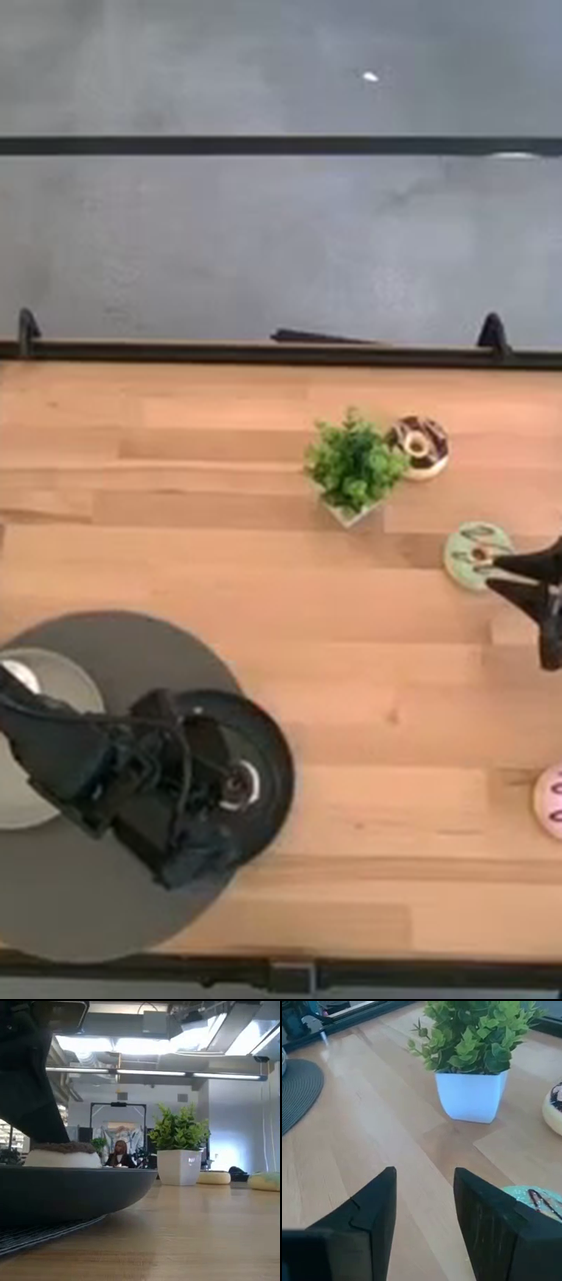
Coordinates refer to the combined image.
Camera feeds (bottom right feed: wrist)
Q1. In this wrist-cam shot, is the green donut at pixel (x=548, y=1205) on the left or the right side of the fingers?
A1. right

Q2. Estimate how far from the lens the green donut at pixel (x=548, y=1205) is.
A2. about 6.8 inches

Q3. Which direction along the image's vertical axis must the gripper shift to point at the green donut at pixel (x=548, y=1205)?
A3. down

